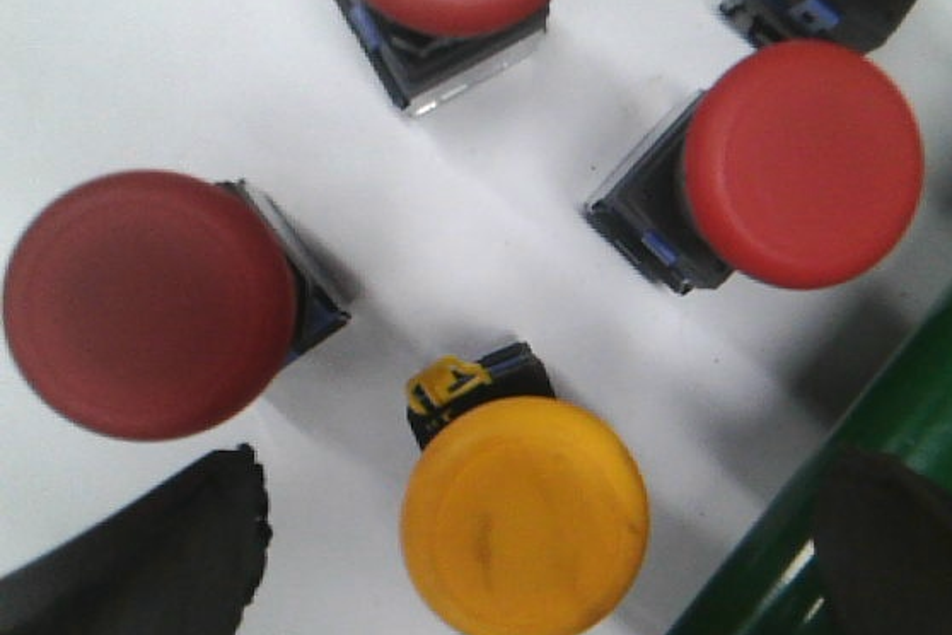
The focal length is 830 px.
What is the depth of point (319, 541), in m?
0.195
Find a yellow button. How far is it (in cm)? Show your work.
Pixel: (522, 518)
Edges: (405, 495), (647, 495)
Size in the image = 647 - 405 = 242 px
Physical size ≈ 3.7 cm
Depth = focal length · physical size / size in the image = 830 · 3.7 / 242 = 12.7 cm
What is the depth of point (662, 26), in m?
0.200
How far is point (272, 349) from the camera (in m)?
0.119
